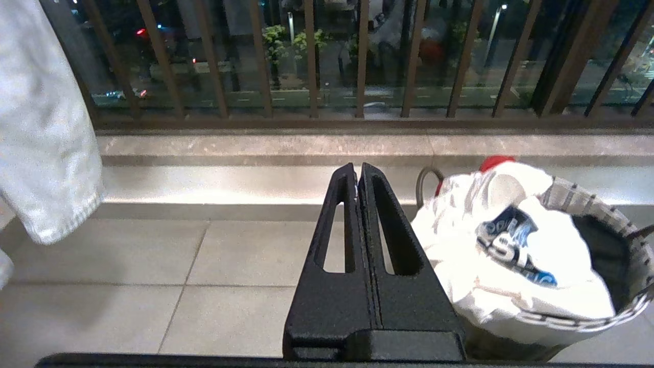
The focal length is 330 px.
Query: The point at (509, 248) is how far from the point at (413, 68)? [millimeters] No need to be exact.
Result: 527 mm
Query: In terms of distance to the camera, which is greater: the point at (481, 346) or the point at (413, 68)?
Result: The point at (413, 68)
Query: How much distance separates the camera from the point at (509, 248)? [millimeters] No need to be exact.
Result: 496 mm
